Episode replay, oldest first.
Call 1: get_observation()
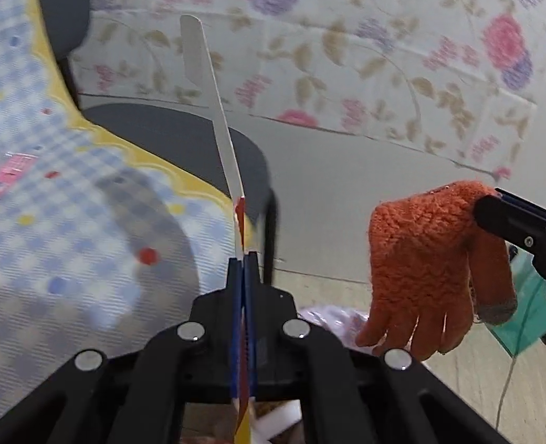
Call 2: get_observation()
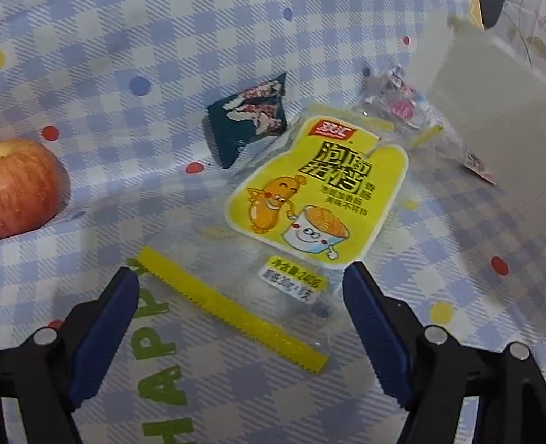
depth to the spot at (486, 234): 7.4 inches
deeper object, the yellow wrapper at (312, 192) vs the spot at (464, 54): The spot at (464, 54)
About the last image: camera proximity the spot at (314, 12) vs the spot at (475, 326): The spot at (475, 326)
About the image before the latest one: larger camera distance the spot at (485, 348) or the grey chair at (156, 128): The spot at (485, 348)
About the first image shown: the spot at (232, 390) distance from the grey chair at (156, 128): 14.3 inches
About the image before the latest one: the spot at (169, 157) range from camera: 12.7 inches
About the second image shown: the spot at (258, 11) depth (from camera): 8.0 inches
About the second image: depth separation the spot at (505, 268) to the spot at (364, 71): 4.6 inches
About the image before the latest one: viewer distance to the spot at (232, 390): 2.5 inches
